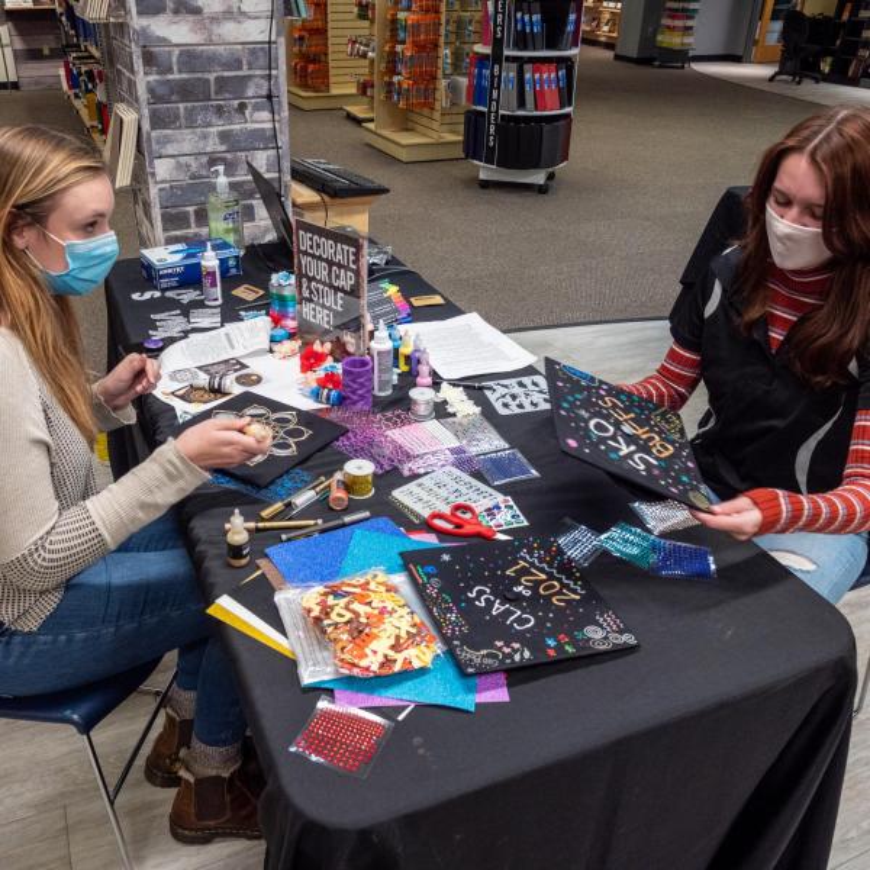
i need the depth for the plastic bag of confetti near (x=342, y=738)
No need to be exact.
roughly 1.66m
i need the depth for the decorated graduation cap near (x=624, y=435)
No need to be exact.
roughly 2.02m
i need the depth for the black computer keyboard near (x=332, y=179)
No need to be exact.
roughly 3.09m
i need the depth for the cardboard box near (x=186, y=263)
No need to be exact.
roughly 2.67m
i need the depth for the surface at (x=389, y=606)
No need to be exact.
roughly 1.79m
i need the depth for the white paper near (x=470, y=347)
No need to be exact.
roughly 2.45m
